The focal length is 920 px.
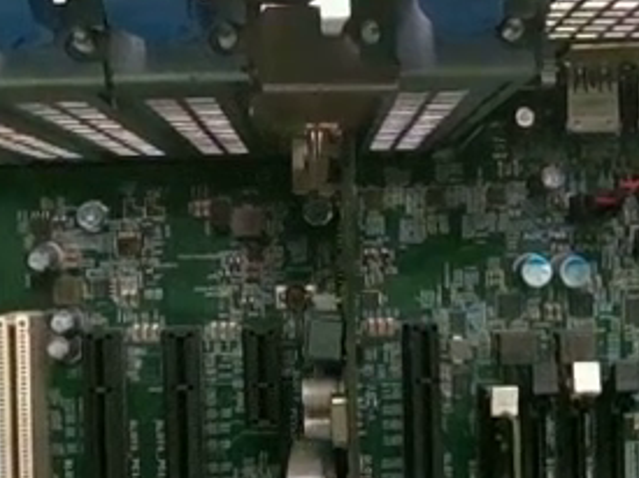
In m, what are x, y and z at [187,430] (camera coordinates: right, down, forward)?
(-0.034, 0.049, 0.235)

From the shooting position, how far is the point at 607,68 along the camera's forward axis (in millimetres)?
219

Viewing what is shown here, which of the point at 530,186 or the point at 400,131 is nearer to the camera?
the point at 400,131

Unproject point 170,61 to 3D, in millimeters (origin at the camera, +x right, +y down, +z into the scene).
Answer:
(-21, -25, 130)

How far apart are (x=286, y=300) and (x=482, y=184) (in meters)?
0.06

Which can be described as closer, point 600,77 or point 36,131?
point 36,131

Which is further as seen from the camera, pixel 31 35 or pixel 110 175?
pixel 110 175

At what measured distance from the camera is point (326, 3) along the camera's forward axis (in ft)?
0.42

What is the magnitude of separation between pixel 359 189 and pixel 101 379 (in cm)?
8.2

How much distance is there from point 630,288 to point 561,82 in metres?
0.06

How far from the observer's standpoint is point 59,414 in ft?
0.77

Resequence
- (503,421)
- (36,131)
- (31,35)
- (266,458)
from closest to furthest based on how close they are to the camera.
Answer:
(31,35), (36,131), (503,421), (266,458)

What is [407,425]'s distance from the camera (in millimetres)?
233

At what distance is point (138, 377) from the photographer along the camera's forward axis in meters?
0.24

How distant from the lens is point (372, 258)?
23.8 cm

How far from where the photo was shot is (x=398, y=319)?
23.7cm

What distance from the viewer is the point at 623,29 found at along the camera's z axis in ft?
0.63

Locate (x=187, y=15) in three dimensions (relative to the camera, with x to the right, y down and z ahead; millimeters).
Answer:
(-17, -29, 119)

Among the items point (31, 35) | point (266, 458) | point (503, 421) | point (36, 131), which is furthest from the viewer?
point (266, 458)

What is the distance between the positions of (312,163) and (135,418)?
9.7 centimetres

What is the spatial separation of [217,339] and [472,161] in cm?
8.1

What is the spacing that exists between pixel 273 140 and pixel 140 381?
0.262 feet

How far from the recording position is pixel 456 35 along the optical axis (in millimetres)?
128
